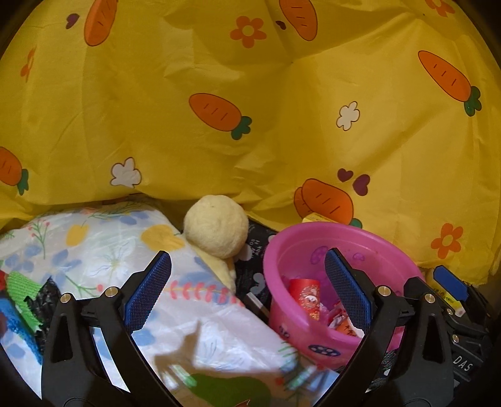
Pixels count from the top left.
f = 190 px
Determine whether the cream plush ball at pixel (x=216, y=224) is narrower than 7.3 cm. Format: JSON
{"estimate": false}

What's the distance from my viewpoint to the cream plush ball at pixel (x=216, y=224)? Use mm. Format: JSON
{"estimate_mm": 363}

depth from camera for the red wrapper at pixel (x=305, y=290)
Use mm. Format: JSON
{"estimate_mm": 267}

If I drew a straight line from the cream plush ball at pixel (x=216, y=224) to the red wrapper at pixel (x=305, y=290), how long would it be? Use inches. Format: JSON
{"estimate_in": 8.0}

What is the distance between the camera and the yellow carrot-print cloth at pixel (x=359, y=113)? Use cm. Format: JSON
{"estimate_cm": 31.7}

